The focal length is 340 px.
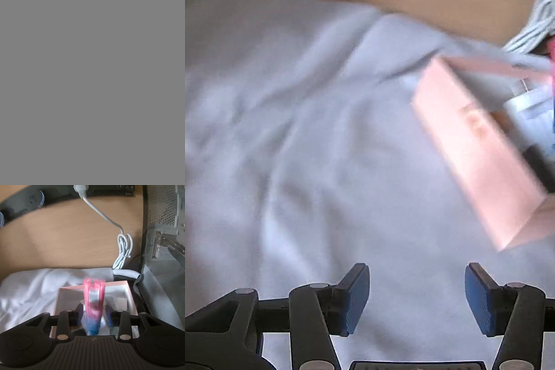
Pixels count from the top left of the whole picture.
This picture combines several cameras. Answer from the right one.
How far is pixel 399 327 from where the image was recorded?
203mm

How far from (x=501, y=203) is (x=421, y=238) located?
2.75 inches

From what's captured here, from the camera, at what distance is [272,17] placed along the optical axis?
0.28m

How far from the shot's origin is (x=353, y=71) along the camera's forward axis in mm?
344

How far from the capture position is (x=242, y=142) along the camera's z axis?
0.28 metres

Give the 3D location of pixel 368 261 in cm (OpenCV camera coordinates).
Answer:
(-0.2, 5.3, 23.3)

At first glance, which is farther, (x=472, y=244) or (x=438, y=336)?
(x=472, y=244)

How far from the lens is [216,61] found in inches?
10.17

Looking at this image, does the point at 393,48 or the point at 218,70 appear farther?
the point at 393,48

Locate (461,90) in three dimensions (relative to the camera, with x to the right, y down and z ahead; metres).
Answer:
(0.081, -0.086, 0.292)

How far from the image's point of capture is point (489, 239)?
269mm

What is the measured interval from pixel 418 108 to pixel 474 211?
0.14m

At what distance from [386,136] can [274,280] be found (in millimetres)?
179

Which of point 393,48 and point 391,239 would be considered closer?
point 391,239

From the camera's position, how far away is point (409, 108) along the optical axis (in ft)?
1.22

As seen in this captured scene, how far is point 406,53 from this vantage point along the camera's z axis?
348 mm

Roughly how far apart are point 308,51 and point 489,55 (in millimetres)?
238
